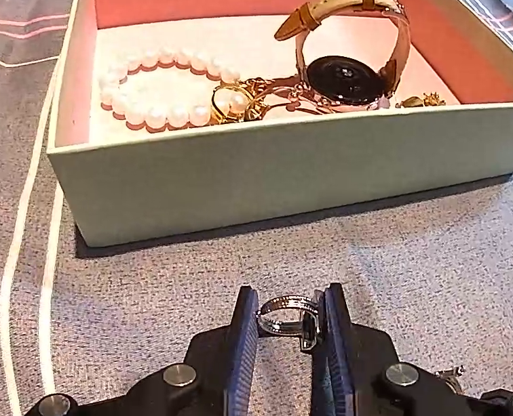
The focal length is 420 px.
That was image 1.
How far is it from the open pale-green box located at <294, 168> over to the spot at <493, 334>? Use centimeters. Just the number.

9.2

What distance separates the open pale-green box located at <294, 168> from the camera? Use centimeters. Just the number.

12.9

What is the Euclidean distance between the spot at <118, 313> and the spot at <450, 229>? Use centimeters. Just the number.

12.6

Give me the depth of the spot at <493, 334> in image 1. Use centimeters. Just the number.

12.5

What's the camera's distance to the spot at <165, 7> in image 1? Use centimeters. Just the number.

21.6

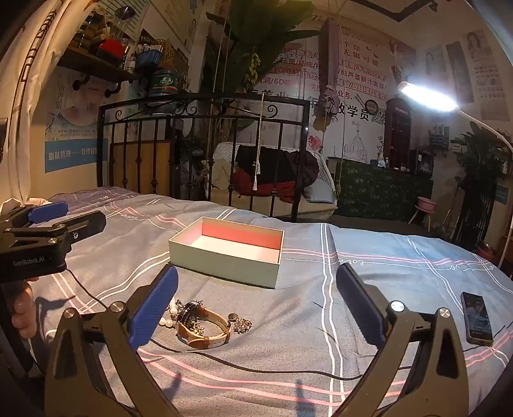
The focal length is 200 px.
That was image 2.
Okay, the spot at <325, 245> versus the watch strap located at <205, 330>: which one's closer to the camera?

watch strap located at <205, 330>

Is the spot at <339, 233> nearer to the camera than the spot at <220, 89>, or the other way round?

spot at <339, 233>

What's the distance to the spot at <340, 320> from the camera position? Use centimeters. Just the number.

22.8

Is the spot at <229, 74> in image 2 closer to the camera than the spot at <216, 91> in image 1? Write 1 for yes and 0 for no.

0

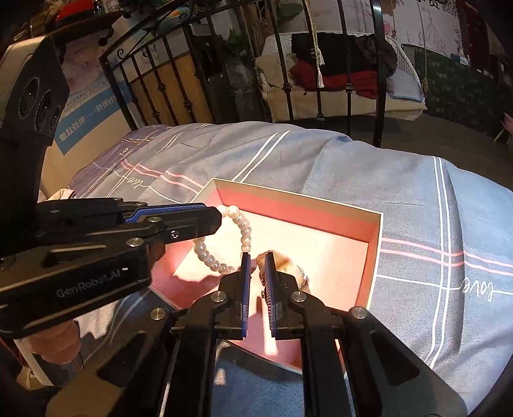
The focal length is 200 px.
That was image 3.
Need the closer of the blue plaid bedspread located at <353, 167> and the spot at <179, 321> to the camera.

spot at <179, 321>

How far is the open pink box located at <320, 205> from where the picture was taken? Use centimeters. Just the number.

18.6

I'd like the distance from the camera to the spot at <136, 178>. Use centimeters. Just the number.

38.4

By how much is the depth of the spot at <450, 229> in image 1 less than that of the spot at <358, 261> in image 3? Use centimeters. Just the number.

2.5

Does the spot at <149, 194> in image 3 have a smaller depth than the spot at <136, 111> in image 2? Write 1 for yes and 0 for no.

1

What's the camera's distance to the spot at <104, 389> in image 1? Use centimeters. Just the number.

10.5

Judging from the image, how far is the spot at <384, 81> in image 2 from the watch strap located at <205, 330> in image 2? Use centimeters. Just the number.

374.1

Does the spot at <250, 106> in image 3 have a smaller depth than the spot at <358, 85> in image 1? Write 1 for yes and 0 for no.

0

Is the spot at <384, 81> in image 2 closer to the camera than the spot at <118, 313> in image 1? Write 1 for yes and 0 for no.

0

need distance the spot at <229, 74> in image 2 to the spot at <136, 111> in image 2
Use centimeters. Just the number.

102.8

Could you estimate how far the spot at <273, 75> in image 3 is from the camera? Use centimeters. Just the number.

113.3

